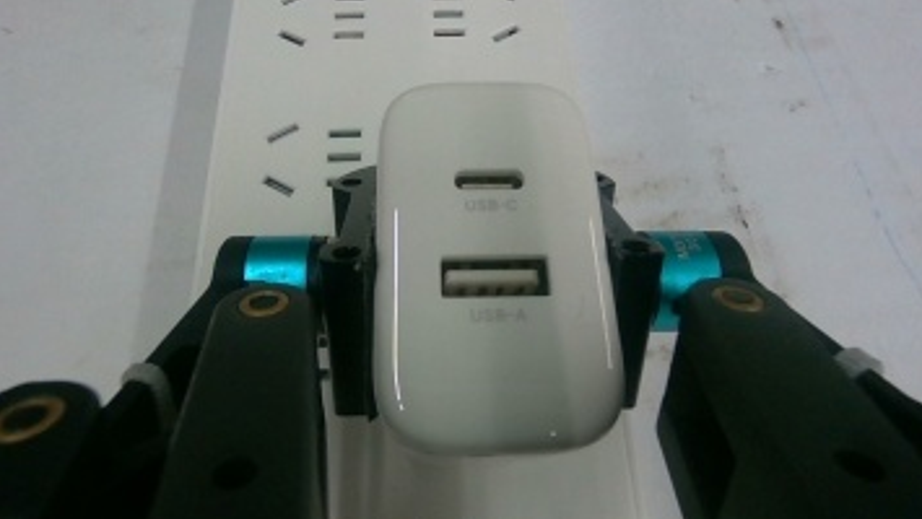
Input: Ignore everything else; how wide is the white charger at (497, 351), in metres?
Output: A grasp on the white charger at (497, 351) requires a jaw opening of about 0.034 m.
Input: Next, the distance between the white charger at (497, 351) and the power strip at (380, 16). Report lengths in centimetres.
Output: The vector from the white charger at (497, 351) to the power strip at (380, 16) has a length of 10.1 cm.
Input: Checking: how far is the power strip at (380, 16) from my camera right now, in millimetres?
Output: The power strip at (380, 16) sits 143 mm from the camera.
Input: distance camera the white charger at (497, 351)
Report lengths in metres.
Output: Along the camera's viewing axis, the white charger at (497, 351) is 0.077 m out.
